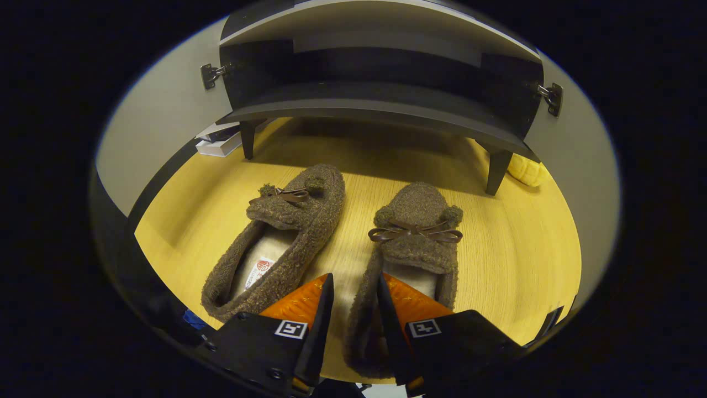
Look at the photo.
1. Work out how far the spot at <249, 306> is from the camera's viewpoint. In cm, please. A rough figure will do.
9 centimetres.
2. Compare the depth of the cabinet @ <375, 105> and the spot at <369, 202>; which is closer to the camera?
The cabinet @ <375, 105>.
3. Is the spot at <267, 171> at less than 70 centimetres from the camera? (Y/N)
Y.
